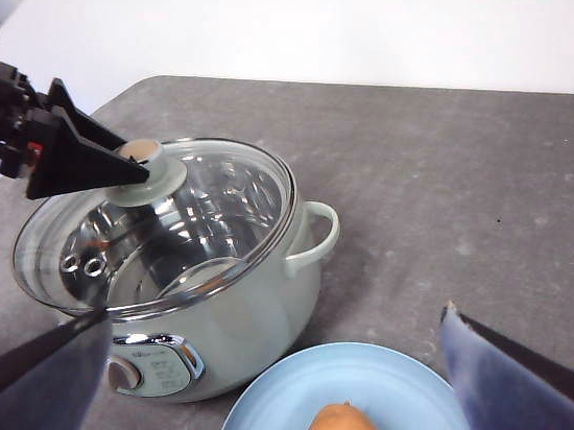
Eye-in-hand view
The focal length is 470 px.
> Does the lid lie on the left-hand or right-hand side of the gripper?
left
> From the jaws, how far left or right is the plate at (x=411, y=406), in cm? Count right as positive.
+10.8
> Determine the axial distance between the fingertips and the plate. Answer in cm.
18.5
